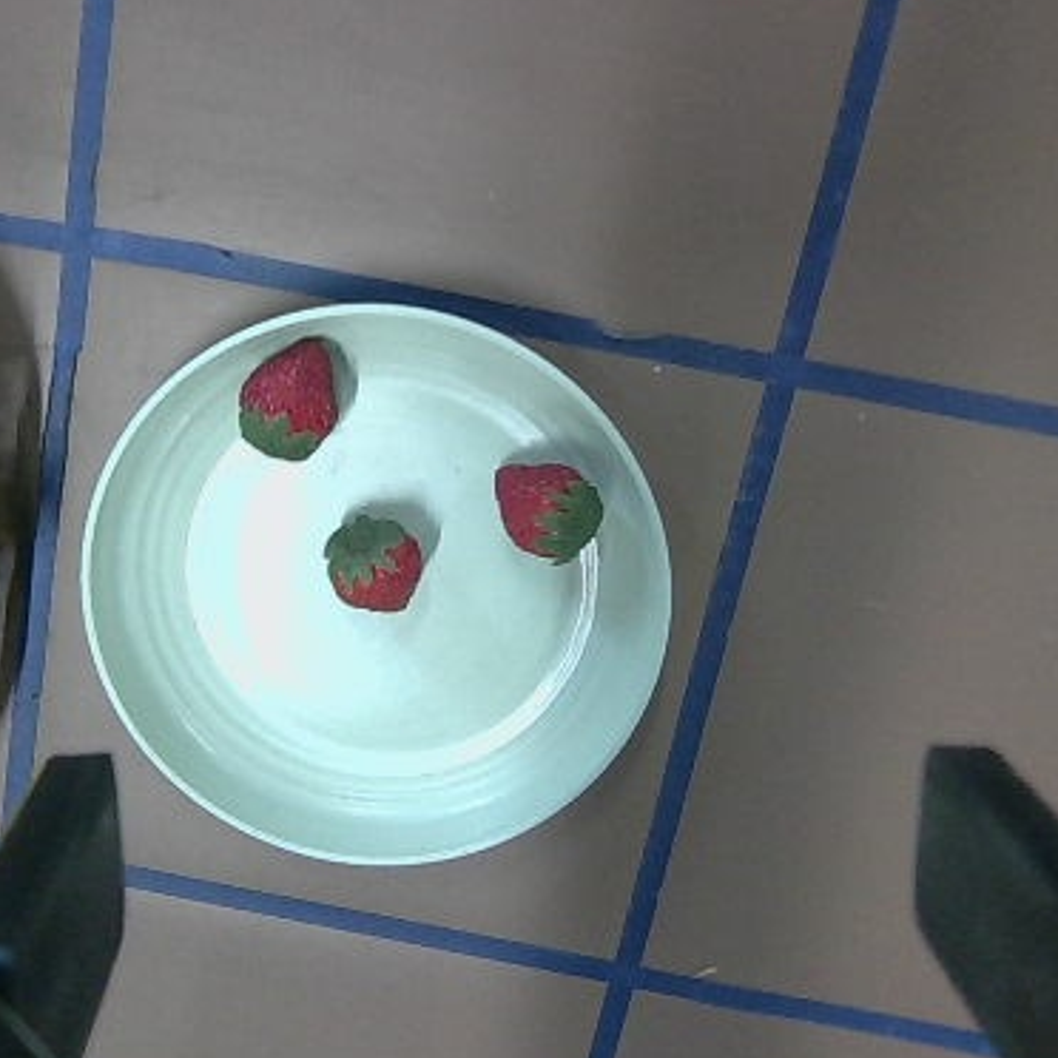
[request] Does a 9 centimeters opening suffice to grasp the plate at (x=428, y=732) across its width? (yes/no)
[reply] no
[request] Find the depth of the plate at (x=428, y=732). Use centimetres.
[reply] ~47.1 centimeters
